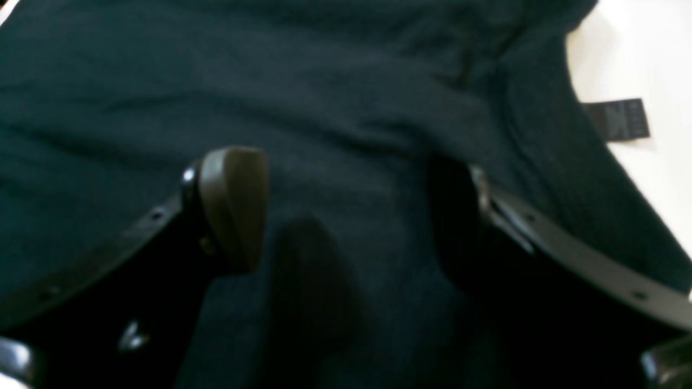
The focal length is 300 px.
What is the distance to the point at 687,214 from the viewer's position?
10.5cm

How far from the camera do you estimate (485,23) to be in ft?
0.45

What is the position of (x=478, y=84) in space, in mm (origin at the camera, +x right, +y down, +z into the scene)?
(57, -48, 128)

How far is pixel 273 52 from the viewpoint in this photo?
156 mm

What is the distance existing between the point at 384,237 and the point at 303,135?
0.06 meters

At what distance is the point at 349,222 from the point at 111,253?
0.08 metres

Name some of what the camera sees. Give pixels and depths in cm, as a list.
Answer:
- table [649,178]: 11.3 cm
- small dark tag [616,120]: 12.5 cm
- cloth [324,81]: 14.3 cm

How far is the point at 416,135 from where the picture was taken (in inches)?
4.80

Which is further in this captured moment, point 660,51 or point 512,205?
point 660,51

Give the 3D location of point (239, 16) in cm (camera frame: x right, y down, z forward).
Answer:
(-6.1, -10.1, 16.7)

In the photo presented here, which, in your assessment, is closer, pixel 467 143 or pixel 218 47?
pixel 467 143

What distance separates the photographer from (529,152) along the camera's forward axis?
10.9 centimetres

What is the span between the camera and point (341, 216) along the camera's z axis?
0.12 metres

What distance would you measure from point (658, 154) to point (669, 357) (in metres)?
0.12

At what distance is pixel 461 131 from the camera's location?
11.8 centimetres

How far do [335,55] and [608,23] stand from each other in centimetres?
13.7

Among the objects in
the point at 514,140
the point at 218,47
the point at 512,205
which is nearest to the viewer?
the point at 512,205

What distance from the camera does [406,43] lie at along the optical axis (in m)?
0.14
